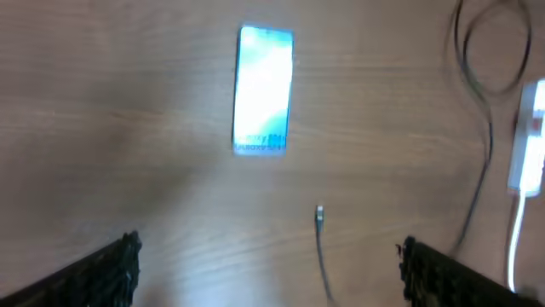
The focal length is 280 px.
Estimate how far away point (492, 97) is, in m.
0.509
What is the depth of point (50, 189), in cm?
32.2
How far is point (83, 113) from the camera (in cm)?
32.2
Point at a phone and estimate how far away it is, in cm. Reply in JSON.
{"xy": [266, 43], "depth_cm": 36.6}
